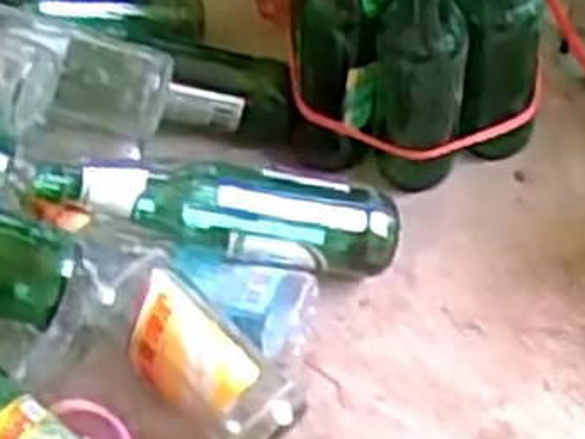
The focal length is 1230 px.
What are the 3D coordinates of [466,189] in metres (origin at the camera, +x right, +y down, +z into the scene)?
(0.144, -0.024, 1.010)

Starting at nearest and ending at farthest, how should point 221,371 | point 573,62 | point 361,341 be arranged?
point 221,371, point 361,341, point 573,62

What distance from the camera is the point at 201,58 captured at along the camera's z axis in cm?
100.9

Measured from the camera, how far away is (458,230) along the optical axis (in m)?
1.007

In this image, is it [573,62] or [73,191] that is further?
[573,62]

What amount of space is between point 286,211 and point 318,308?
0.254ft

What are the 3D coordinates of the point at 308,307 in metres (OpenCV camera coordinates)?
(0.012, 0.064, 0.908)

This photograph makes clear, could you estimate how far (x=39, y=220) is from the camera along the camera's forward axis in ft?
2.825

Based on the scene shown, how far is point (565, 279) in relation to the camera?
3.126 feet

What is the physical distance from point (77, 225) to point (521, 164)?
37.3 cm

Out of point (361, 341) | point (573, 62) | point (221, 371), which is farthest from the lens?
point (573, 62)

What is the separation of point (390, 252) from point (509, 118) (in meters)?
0.161

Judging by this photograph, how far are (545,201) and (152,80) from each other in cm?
33.2

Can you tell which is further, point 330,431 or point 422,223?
point 422,223

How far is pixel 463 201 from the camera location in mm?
1009

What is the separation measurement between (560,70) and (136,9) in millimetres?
372

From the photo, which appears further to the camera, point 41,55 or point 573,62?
point 573,62

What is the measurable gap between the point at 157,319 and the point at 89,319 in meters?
0.060

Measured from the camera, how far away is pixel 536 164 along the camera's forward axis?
3.332ft

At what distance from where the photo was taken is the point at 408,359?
3.002 feet

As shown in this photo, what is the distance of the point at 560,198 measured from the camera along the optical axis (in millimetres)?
1000

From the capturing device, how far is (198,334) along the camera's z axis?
2.746ft

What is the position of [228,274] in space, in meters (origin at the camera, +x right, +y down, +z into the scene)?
(-0.045, 0.039, 0.890)
